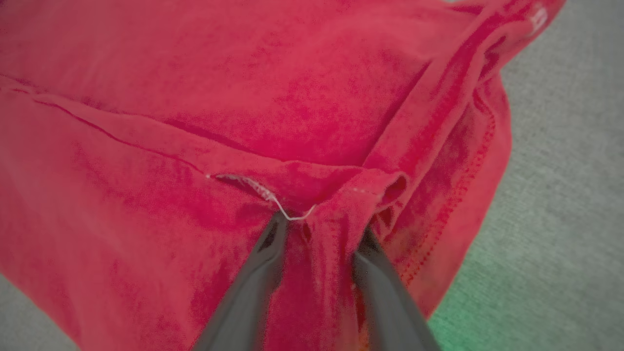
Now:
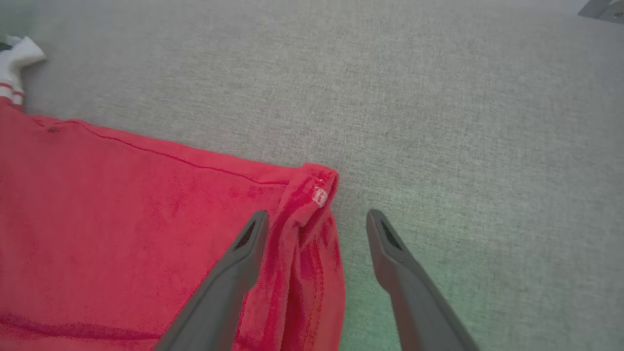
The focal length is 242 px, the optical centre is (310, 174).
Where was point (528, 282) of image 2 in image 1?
out of view
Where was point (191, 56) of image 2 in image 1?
out of view
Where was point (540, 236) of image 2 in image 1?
out of view
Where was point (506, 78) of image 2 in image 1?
out of view
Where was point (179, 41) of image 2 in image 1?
out of view
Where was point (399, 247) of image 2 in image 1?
on the gripper
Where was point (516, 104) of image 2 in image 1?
out of view
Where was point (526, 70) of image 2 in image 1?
out of view
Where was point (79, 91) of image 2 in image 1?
out of view
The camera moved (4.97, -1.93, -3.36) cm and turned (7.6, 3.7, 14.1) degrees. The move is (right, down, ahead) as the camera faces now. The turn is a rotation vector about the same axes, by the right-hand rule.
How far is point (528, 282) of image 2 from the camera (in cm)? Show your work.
Same point in image 1: out of view, so can't triangulate
Estimated depth ≈ 11.4 cm
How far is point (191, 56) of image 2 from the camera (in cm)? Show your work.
Same point in image 1: out of view, so can't triangulate
Estimated depth ≈ 18.2 cm
